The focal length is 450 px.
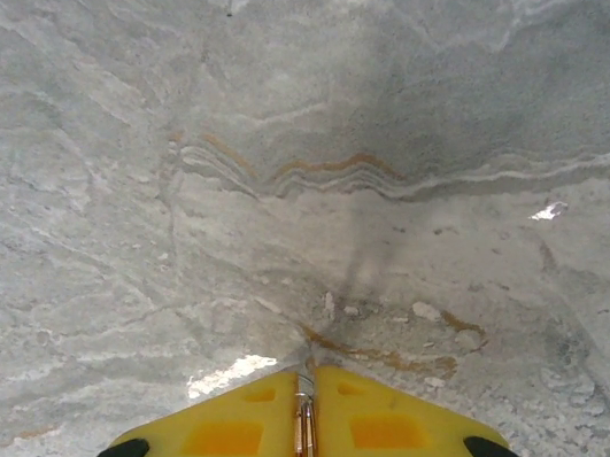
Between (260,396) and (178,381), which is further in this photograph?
(178,381)

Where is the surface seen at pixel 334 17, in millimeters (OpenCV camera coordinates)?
(6, -41, 86)

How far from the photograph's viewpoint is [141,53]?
0.303ft

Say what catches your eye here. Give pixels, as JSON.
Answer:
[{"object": "key", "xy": [302, 440]}]

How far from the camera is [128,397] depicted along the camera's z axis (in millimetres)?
117

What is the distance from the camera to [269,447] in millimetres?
63

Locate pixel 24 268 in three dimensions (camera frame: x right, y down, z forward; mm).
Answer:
(-69, 10, 110)

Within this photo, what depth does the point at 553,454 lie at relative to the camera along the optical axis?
0.11 metres

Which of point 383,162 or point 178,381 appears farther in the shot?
point 178,381

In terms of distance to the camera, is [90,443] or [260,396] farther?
[90,443]

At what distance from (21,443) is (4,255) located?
0.187ft

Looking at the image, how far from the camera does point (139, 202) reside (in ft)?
0.33

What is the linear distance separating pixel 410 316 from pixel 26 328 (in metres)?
0.10

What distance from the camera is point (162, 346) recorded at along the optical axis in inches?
4.39

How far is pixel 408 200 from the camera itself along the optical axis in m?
0.09

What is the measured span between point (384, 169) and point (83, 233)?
71mm

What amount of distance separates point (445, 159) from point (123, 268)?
0.08 meters

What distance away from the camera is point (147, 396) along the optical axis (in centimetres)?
11.6
